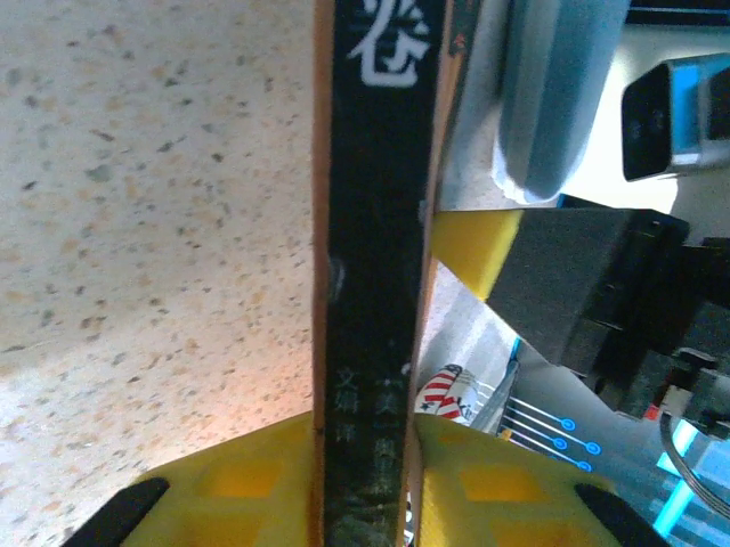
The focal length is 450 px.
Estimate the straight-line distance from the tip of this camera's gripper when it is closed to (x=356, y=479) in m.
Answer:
0.03

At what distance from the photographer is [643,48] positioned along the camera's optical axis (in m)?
0.29

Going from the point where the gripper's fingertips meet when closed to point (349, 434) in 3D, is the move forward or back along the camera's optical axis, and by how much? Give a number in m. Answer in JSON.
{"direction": "back", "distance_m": 0.033}

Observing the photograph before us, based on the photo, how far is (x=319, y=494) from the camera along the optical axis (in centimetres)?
6.4

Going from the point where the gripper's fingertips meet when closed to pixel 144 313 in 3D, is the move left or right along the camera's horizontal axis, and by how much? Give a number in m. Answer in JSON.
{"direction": "left", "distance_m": 0.053}

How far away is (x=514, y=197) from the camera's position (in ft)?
0.81

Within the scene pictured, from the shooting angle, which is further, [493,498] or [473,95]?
[473,95]

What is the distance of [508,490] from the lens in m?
0.07

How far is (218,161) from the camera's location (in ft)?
0.35

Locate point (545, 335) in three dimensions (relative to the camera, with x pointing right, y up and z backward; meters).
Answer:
(0.062, -0.022, -0.153)

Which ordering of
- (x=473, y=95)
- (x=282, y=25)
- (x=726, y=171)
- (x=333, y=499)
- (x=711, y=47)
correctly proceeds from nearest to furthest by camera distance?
(x=333, y=499)
(x=282, y=25)
(x=726, y=171)
(x=473, y=95)
(x=711, y=47)

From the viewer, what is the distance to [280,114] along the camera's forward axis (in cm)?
11.7

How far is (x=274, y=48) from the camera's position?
108 mm

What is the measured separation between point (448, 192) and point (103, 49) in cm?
17.1

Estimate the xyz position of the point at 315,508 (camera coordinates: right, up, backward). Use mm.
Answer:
(-7, -34, -63)

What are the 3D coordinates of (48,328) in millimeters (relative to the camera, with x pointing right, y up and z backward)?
(-62, -11, -87)

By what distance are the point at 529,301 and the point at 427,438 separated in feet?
0.30

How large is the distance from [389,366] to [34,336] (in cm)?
7.3

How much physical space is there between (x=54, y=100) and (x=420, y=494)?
0.09 metres

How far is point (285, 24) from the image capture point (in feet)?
0.35

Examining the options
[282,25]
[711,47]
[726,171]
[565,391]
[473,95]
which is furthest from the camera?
[565,391]

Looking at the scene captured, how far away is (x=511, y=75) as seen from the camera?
21.6 centimetres

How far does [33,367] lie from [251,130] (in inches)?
2.76

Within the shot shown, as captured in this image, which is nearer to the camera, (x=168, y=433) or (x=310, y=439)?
(x=310, y=439)

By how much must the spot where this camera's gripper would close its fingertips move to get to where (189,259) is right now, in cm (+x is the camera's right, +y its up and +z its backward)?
(-4.4, 3.8, -1.6)

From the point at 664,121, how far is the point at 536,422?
0.57 meters

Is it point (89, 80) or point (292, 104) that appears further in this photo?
point (292, 104)
